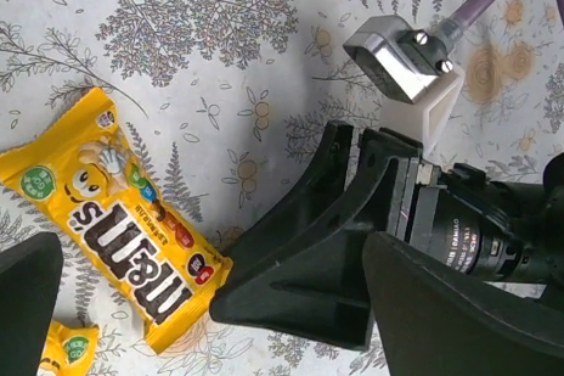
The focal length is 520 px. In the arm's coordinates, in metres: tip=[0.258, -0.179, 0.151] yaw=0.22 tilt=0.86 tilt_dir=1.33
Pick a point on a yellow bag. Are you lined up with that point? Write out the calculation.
Yellow bag: at (74, 170)
Spot straight below the gripper: (107, 182)
Offset right in the image: about -0.014 m
Offset up in the image: about 0.005 m
Image right, in the arm's axes = (cos(yaw), sin(yaw)) = (cos(0.22), sin(0.22)) = (0.976, 0.218)
Image up, in the arm's axes = (-sin(yaw), cos(yaw)) = (-0.218, 0.976)
Move = offset right * image right + offset up * image up = -0.014 * (0.976, 0.218) + 0.005 * (-0.218, 0.976) = (-0.015, 0.002) m
New position = tip + move = (0.258, -0.179) + (-0.015, 0.002) = (0.243, -0.177) m
Distance to move = sqrt((-0.015)^2 + 0.002^2) = 0.015 m
Lined up (within 0.02 m)? 0.015 < 0.02, so yes
